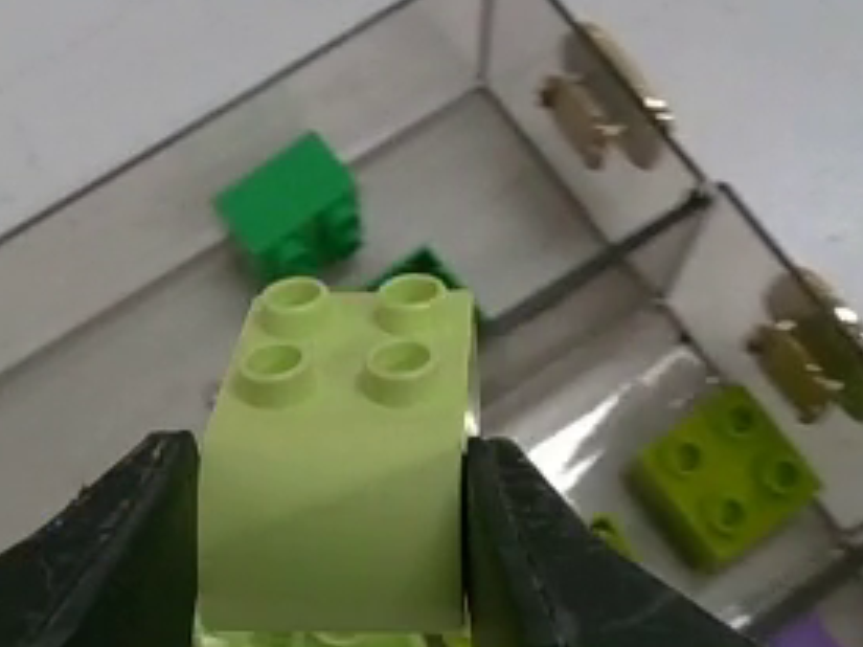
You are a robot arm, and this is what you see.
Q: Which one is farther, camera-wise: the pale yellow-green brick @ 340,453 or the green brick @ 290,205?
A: the green brick
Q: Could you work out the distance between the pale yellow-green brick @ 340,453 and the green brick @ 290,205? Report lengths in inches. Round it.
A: 6 inches
